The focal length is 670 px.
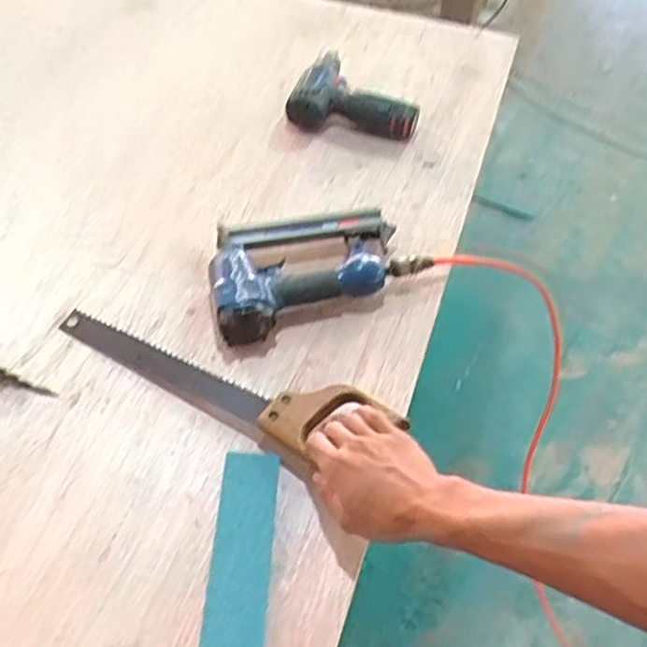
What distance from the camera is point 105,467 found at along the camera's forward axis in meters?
0.634

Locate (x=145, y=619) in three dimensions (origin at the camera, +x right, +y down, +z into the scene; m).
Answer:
(-0.144, 0.240, 0.547)

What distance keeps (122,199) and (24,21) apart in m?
0.513

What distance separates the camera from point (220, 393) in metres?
0.670

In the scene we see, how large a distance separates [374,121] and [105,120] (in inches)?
15.38

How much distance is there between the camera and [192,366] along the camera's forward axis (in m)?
0.692

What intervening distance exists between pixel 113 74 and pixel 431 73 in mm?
515

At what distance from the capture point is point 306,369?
0.706 meters

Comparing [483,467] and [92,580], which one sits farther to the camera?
[483,467]

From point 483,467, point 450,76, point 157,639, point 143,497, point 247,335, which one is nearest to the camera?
point 157,639

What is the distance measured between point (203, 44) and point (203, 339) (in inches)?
24.22

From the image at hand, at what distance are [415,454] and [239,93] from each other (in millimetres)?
727

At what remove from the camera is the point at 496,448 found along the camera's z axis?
5.398 ft

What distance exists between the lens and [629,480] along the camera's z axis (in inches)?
58.82

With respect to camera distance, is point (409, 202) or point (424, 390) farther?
point (424, 390)

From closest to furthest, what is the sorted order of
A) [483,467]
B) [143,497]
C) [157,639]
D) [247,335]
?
1. [157,639]
2. [143,497]
3. [247,335]
4. [483,467]

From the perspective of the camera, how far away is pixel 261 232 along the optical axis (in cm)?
79.0

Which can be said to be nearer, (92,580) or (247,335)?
(92,580)

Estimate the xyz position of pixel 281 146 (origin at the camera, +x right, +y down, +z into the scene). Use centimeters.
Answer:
(-5.9, -25.3, 96.2)

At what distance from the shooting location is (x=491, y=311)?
1709 millimetres

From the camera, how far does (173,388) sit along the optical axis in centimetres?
68.4

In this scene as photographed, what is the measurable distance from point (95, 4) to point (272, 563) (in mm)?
1003

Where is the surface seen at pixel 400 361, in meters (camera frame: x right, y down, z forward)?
(0.084, 0.041, 0.734)
